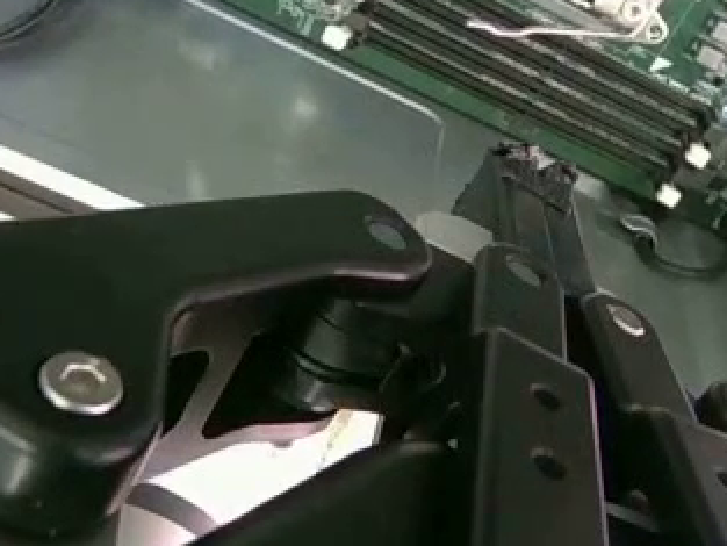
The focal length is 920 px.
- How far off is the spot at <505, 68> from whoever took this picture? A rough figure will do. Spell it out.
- Fourteen inches
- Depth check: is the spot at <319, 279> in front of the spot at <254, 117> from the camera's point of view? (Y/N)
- Y
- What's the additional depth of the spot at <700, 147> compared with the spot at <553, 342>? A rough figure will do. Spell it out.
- Nine inches
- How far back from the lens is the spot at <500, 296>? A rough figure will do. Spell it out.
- Four inches
